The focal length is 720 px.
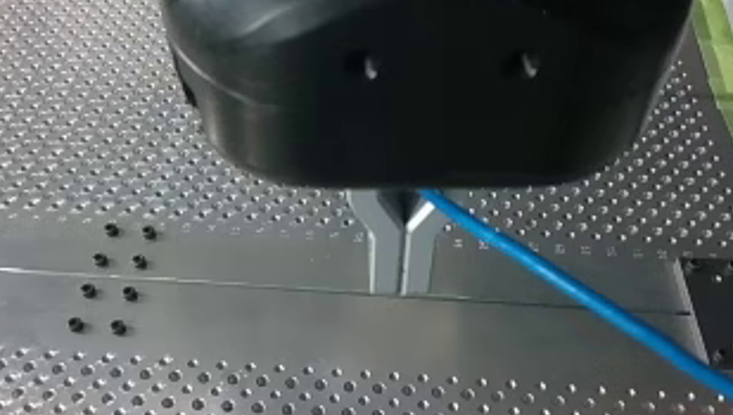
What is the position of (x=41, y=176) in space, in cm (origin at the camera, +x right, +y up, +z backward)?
(-27.6, 2.6, -60.9)

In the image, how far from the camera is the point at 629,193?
622 mm

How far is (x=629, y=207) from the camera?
610 millimetres

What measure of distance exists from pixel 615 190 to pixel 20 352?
0.485 meters

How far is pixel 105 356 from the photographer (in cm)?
49.4

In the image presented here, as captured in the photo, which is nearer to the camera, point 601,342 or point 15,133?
point 601,342

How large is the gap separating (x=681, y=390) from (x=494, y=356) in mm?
127

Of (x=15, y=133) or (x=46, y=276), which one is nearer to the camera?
(x=46, y=276)

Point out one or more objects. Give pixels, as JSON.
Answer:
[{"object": "blue cable", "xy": [596, 311]}]

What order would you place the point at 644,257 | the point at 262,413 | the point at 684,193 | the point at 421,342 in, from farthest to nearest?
the point at 684,193, the point at 644,257, the point at 421,342, the point at 262,413

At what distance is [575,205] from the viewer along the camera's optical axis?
1.999ft

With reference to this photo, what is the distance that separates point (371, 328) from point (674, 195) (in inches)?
11.58

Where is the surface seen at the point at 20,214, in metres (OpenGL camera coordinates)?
(-0.280, -0.006, -0.579)

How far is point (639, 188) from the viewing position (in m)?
0.625

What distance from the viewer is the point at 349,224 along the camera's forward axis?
0.587m

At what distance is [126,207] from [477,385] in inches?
12.40

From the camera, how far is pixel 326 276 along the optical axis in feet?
1.798

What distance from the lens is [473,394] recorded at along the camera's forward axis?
487mm
